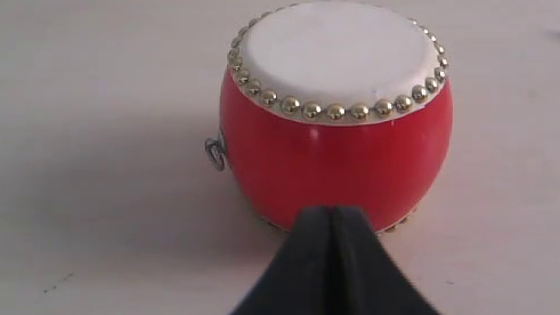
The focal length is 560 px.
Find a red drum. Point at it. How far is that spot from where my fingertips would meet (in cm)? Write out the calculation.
Where the fingertips would meet: at (332, 247), depth ≈ 12.0 cm
Red drum: at (338, 101), depth ≈ 27.5 cm
Ahead = object depth − fingertip depth = 27.5 − 12.0 = 15.5 cm
Right of the fingertips ≈ 0.5 cm
Down from the fingertips ≈ -3.0 cm
Straight-line distance = √(ahead² + right² + down²) = √(15.5² + 0.5² + (-3.0)²) = 15.8 cm
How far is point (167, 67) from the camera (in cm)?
48.7
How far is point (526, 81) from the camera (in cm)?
48.1
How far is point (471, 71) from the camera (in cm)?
49.2
